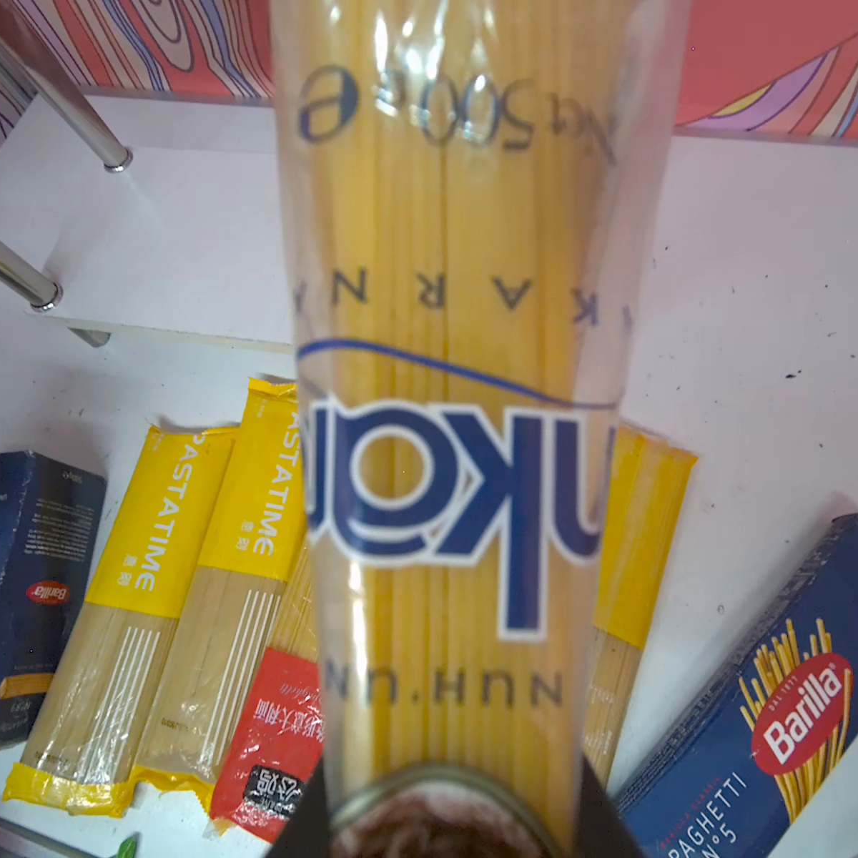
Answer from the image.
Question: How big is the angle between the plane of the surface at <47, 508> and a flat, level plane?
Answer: 84°.

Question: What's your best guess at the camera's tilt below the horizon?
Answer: 67°.

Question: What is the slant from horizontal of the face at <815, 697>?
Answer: 7°.

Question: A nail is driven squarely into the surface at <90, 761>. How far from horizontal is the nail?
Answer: 83°.

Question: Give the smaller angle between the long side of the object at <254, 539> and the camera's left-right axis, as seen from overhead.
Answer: 80°.

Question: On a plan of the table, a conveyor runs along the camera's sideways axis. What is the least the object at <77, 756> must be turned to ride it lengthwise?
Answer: 81°.

